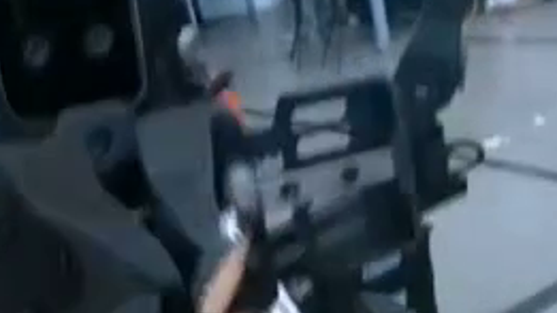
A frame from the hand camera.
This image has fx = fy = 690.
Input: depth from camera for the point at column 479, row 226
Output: about 2.43 m
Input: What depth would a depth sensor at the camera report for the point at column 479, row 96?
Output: about 3.84 m
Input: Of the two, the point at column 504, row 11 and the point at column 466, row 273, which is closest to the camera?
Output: the point at column 466, row 273
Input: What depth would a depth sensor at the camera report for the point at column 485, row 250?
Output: about 2.28 m
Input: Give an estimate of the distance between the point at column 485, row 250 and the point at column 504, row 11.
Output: about 3.87 m
